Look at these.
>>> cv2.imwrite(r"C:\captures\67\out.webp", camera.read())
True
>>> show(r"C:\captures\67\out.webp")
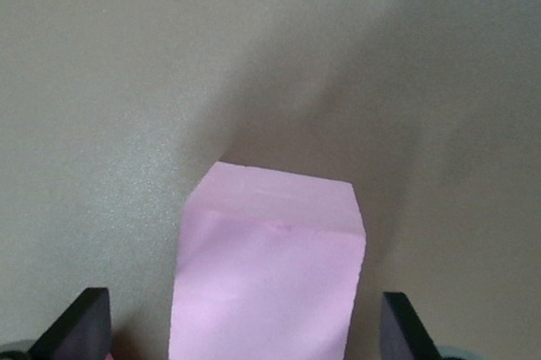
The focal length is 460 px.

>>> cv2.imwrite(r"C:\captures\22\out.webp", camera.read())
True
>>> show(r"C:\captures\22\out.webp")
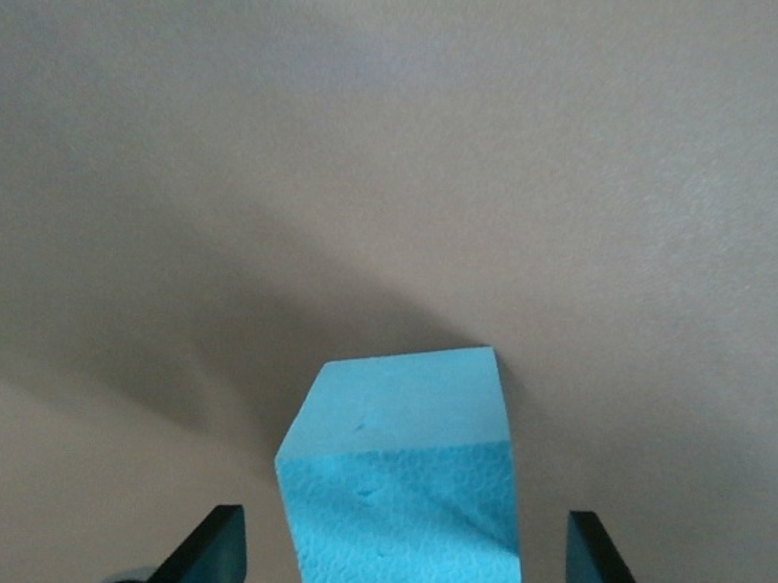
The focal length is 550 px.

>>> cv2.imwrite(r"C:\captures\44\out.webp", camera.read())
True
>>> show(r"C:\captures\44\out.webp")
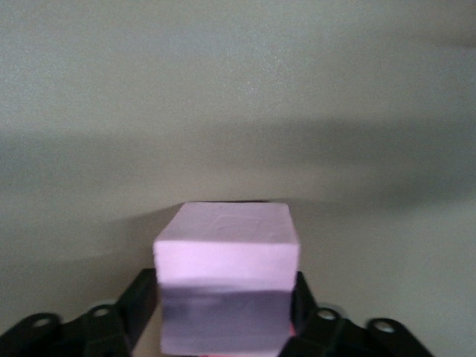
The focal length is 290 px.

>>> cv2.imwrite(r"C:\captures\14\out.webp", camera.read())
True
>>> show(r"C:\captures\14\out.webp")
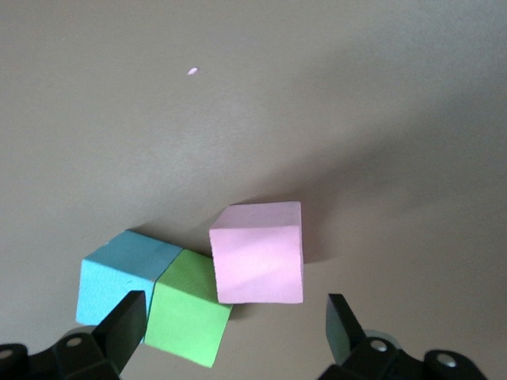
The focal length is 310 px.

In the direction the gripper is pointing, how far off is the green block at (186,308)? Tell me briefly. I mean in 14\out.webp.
Roughly 6.7 cm.

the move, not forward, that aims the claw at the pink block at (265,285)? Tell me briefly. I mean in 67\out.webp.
I'd say 0.7 cm right and 1.3 cm up.

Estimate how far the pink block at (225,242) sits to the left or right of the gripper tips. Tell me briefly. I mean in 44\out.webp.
Close to 0.4 cm right.

